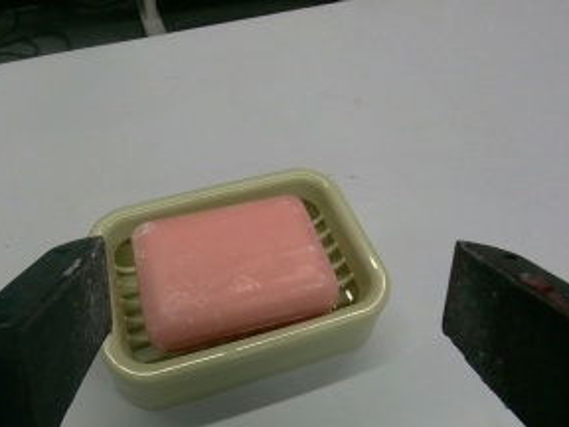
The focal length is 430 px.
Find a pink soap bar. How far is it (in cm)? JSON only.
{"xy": [236, 277], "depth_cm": 16.5}
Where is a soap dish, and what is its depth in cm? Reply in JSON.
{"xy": [161, 380], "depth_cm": 15.9}
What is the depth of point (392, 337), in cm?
20.0
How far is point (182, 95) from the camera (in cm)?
29.4
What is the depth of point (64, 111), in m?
0.284
